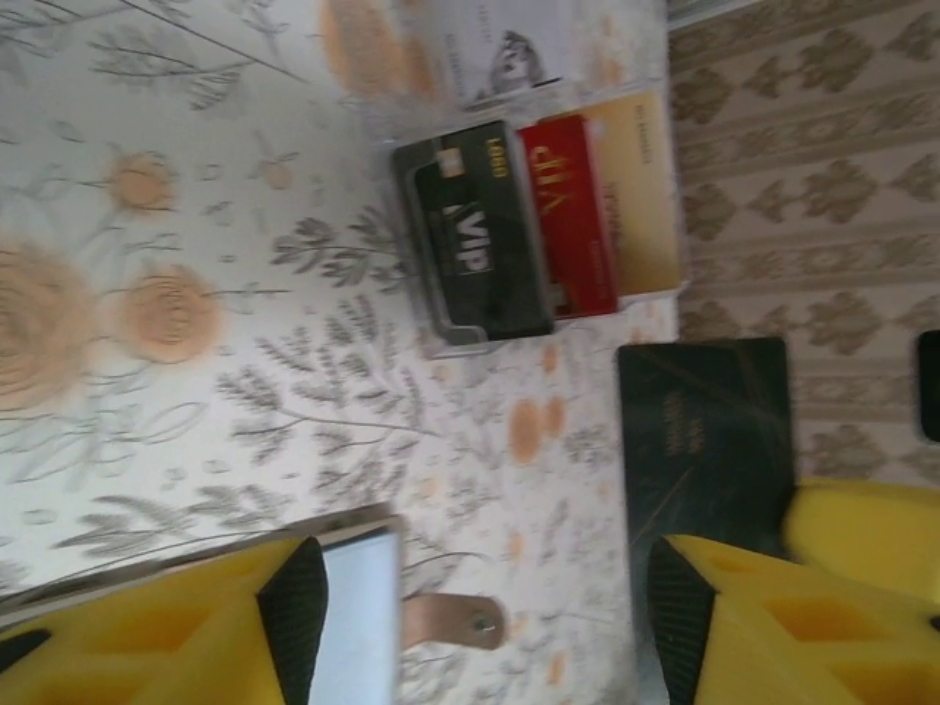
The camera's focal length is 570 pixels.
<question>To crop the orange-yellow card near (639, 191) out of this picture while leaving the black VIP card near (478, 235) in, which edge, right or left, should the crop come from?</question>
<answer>right</answer>
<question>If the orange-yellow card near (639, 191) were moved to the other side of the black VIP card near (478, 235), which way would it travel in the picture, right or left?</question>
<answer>left</answer>
